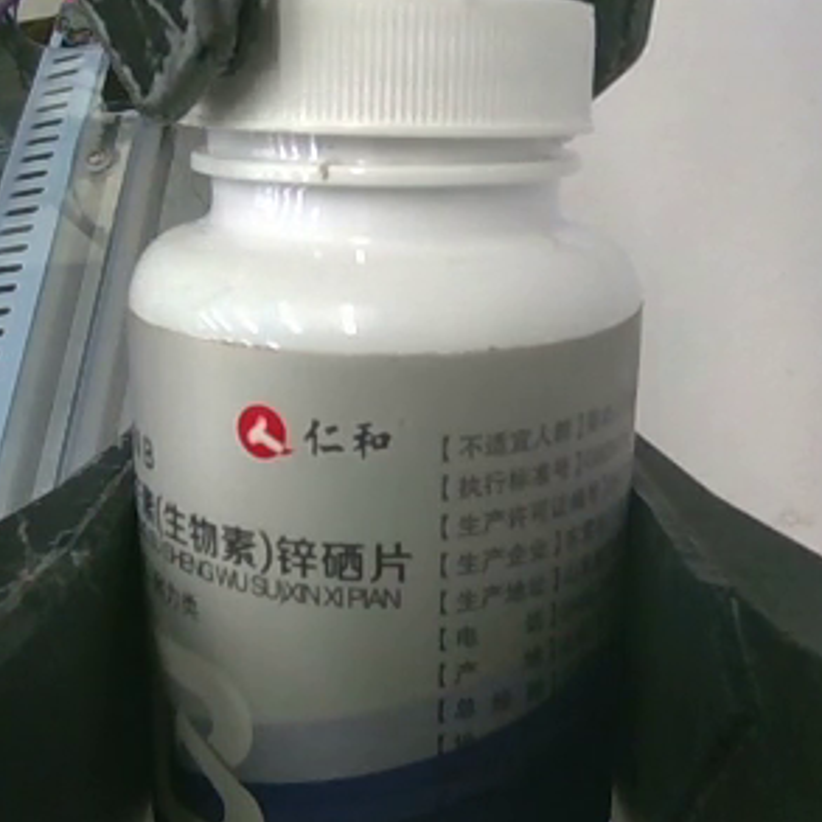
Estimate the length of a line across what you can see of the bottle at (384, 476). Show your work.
Physical size ≈ 4.6 cm
Edge pixels: (138, 476), (627, 476)
Size in pixels = 627 − 138 = 489 px
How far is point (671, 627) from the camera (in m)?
0.10
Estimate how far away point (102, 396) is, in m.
0.44
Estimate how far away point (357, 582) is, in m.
0.09
